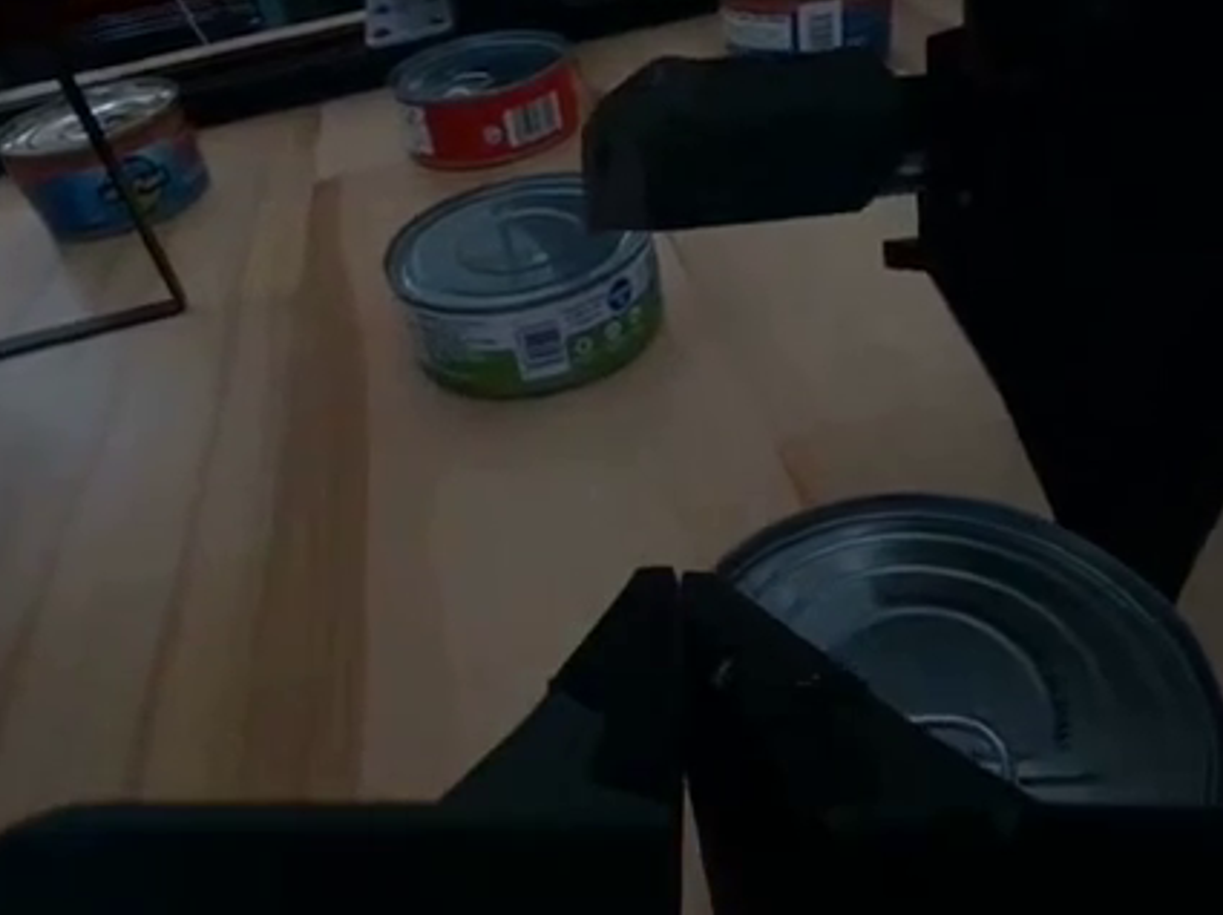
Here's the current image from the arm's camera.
Looking at the picture, what's the actual width of the green-labelled tin at (530, 292)?
approx. 7.2 centimetres
Estimate the distance between the camera and the green-labelled tin at (530, 292).
approx. 26.1 centimetres
Please give distance of the green-labelled tin at (530, 292) from the silver tin lid at (1002, 634).
approx. 15.8 centimetres
